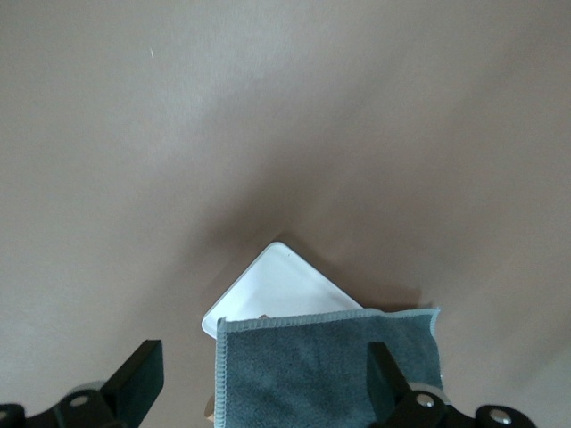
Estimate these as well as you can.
pre-approach gripper alignment for the cloth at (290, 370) (metres; use signs: + is left and up):
(-0.012, -0.031)
the white tray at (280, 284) axial distance ahead of gripper (metres):
0.149
camera range to the cloth (metres):
0.203
side offset from the jaws to the white tray (metres; count left as positive):
-0.003
